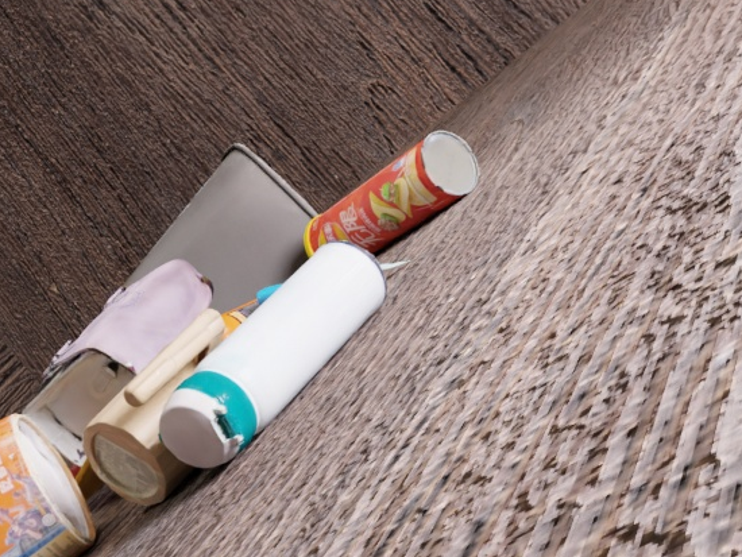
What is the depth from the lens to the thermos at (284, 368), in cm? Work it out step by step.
Edge pixels: (173, 454), (372, 255)
True size parallel to the image plane ≈ 20.4 cm
Apparent size = √((372 − 173)² + (454 − 255)²) = 281 px
Focal length ≈ 1240 px
Distance from the camera = focal length × true size ÷ apparent size = 1240 × 20.4 ÷ 281 = 90.0 cm
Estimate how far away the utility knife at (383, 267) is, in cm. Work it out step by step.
Edge pixels: (254, 296), (409, 261)
True size parallel to the image plane ≈ 14.7 cm
Apparent size = √((409 − 254)² + (296 − 261)²) = 159 px
Distance from the camera = focal length × true size ÷ apparent size = 1240 × 14.7 ÷ 159 = 114.6 cm
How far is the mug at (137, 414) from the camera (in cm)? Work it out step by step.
Edge pixels: (226, 325), (89, 464)
True size parallel to the image plane ≈ 14.5 cm
Apparent size = √((226 − 89)² + (464 − 325)²) = 195 px
Distance from the camera = focal length × true size ÷ apparent size = 1240 × 14.5 ÷ 195 = 92.2 cm
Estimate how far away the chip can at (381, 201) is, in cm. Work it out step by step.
Edge pixels: (307, 257), (466, 141)
True size parallel to the image plane ≈ 20.4 cm
Apparent size = √((466 − 307)² + (257 − 141)²) = 197 px
Distance from the camera = focal length × true size ÷ apparent size = 1240 × 20.4 ÷ 197 = 128.4 cm
